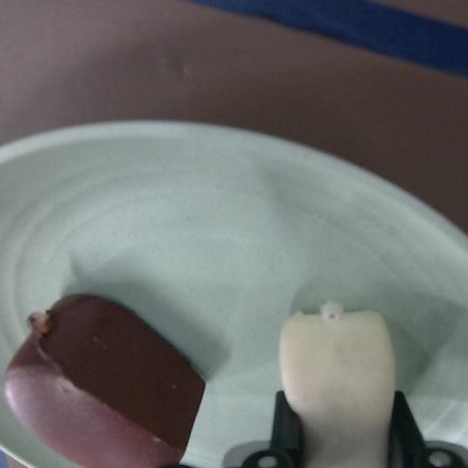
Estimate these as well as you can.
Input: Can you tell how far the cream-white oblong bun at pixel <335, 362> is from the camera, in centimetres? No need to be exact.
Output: 14 cm.
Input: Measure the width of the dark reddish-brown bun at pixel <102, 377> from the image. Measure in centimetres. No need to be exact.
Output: Something like 6 cm.
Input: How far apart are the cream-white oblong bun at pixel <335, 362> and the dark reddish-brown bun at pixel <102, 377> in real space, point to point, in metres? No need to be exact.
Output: About 0.07 m, straight-line.
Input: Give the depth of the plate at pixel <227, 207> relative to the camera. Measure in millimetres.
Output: Roughly 133 mm.
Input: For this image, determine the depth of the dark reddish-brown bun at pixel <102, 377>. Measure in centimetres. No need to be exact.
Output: About 14 cm.
